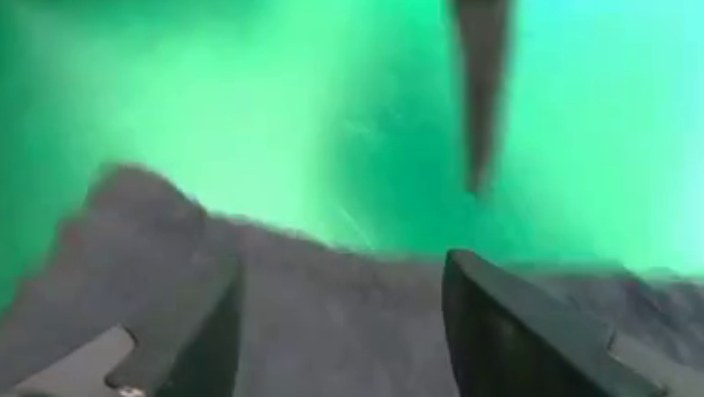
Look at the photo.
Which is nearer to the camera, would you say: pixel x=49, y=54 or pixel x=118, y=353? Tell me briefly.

Pretty sure it's pixel x=118, y=353.

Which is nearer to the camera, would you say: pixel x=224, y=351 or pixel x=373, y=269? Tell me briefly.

Pretty sure it's pixel x=224, y=351.

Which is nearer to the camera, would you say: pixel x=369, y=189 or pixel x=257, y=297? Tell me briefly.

Pretty sure it's pixel x=257, y=297.

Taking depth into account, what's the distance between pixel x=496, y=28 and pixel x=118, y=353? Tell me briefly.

Around 13.5 cm, point to point.

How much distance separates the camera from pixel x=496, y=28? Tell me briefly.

The depth is 16.6 cm.

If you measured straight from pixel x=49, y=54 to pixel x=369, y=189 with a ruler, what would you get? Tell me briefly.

Just about 15.3 cm.

